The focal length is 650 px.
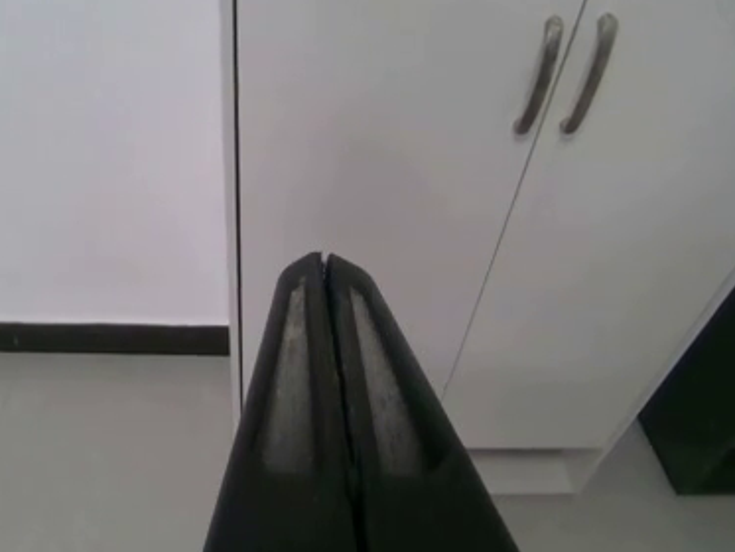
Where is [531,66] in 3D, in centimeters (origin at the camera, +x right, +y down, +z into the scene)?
(11.4, -15.0, 49.3)

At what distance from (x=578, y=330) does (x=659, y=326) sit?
0.09 metres

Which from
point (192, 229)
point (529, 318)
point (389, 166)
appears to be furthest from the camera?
point (192, 229)

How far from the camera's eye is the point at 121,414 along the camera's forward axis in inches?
38.00

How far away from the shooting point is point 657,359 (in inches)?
30.19

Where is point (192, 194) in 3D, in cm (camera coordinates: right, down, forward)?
(-23.7, -11.1, 85.2)

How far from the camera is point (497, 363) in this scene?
746 millimetres

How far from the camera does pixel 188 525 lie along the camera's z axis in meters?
0.87

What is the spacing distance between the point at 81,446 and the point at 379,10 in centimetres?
78.0

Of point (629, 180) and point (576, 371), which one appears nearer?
point (629, 180)

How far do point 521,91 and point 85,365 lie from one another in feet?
2.69

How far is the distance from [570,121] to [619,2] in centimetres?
8.6

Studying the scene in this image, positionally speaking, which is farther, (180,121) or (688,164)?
(180,121)

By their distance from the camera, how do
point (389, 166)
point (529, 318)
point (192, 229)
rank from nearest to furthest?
point (389, 166)
point (529, 318)
point (192, 229)

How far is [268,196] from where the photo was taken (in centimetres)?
52.9

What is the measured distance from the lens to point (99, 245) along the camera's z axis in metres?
0.89

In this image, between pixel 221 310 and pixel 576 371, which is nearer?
pixel 576 371

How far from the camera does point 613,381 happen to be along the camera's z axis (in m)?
0.79

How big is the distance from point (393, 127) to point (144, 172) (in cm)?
43.7

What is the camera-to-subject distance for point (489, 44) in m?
0.47

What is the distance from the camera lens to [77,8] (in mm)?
672

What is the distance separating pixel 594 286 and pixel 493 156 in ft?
0.67

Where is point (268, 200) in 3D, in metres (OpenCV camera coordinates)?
(-0.083, -0.063, 0.533)
